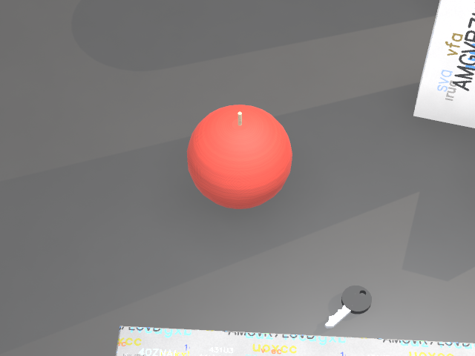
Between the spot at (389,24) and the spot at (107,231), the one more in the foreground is the spot at (107,231).
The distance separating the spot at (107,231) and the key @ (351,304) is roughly 0.165m.
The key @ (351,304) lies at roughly 0.526m from the camera.
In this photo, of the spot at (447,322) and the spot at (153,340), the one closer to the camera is the spot at (153,340).
